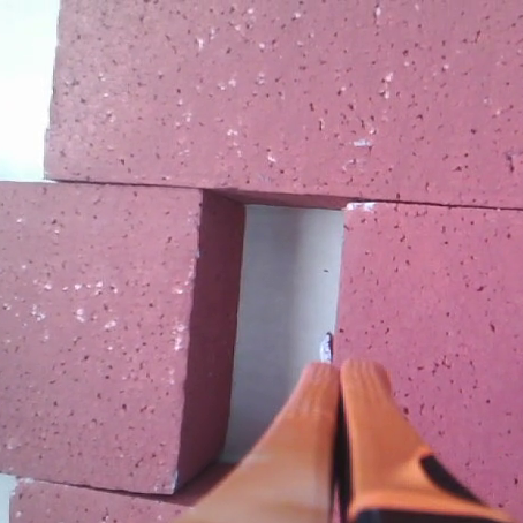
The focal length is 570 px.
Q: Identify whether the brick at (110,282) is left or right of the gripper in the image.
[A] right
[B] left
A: B
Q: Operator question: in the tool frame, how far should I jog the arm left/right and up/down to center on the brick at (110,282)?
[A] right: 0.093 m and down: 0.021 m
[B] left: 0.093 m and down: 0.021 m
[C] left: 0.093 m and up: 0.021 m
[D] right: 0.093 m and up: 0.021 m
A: B
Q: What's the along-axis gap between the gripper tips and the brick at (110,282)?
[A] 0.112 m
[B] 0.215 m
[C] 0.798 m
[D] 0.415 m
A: A
